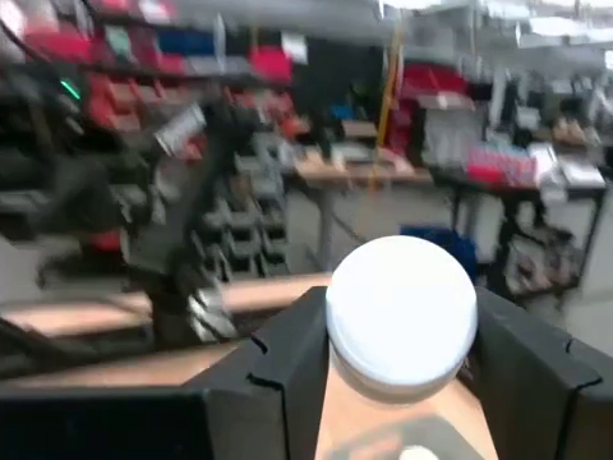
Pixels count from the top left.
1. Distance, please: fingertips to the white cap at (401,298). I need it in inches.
From the end effector fingertips to the white cap at (401,298) it is 0.7 in.
